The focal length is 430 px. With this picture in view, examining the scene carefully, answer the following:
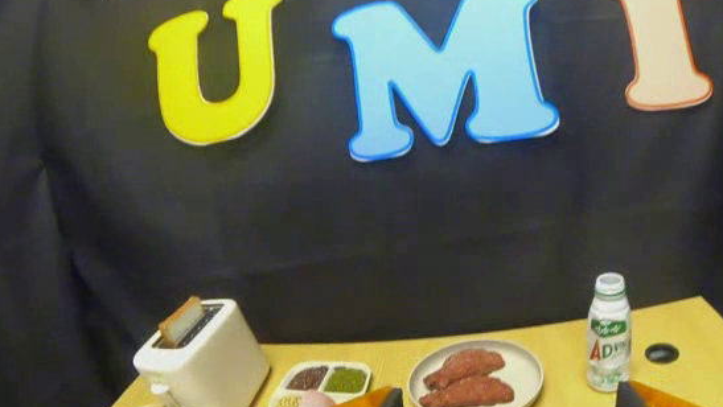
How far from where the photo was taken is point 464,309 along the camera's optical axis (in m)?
0.744

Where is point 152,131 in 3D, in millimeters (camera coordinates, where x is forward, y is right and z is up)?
(821, -452, 167)

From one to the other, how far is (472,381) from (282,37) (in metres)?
0.713

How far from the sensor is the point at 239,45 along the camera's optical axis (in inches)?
29.10

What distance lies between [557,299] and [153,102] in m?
0.910

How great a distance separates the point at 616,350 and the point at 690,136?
0.448 metres

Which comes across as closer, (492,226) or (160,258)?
(492,226)

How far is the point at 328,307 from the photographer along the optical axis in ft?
2.657

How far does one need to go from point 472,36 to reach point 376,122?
0.223m

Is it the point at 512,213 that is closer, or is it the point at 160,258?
the point at 512,213

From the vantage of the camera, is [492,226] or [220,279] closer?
[492,226]

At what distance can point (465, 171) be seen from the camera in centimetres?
68.7

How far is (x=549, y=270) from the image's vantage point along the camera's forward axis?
0.687 metres

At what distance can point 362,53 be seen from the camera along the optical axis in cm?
68.7

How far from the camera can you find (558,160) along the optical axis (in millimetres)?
642

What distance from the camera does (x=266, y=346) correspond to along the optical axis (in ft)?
2.766

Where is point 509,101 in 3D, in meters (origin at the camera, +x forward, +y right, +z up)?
(0.641, 0.226, 0.190)

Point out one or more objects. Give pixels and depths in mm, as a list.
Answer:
- capped bottle (608, 332): 437 mm
- white toaster (202, 358): 583 mm
